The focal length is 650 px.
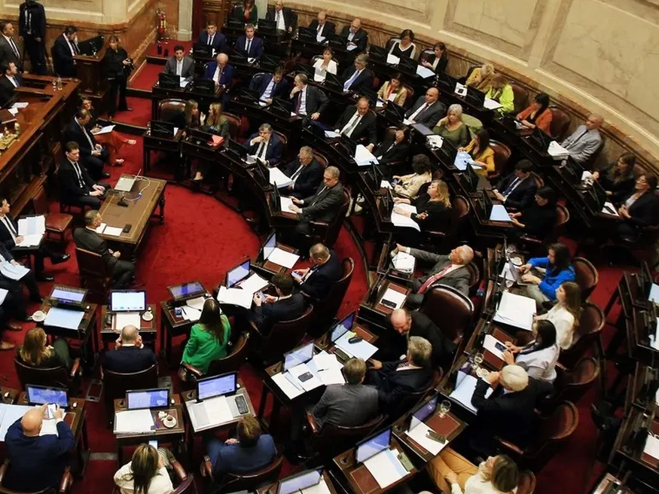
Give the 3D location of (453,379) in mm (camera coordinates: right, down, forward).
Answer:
(1148, 1242, 6295)

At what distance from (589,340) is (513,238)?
6.73ft

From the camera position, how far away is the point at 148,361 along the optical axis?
600 cm

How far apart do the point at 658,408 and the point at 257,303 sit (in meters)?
3.91

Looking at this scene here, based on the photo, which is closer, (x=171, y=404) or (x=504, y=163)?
(x=171, y=404)

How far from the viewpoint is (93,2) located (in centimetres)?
1256

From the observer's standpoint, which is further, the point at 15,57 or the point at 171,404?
the point at 15,57

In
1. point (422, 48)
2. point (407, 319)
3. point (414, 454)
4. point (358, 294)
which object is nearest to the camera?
point (414, 454)

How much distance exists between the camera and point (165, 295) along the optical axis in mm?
8282

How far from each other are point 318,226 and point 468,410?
3462mm

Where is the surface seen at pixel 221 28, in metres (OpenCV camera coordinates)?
(-2.50, -5.06, 14.83)

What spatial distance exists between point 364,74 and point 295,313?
6366mm

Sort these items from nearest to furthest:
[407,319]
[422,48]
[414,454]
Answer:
[414,454]
[407,319]
[422,48]

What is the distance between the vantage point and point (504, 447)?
5.96m

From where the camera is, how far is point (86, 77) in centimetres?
1176

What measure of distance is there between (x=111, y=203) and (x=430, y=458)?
211 inches

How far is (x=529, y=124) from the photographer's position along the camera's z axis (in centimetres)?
1093

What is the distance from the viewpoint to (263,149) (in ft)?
32.7

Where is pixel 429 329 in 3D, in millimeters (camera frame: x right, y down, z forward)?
(989, 824, 6665)

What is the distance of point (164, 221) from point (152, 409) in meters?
4.39

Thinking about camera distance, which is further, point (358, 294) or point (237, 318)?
point (358, 294)

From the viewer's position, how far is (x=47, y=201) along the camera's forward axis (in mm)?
9392

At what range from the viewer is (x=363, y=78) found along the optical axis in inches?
467
